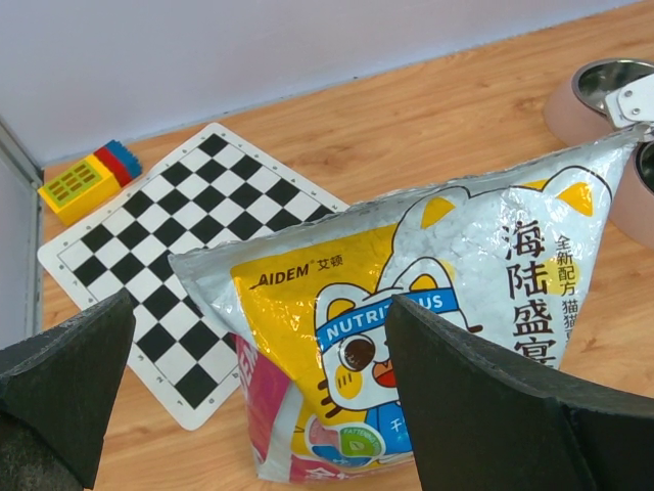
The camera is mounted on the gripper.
the bag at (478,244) lateral offset from the fingertips: Right by 14.2 cm
the bag forward separation from the fingertips along the gripper's pointing direction: 10.2 cm
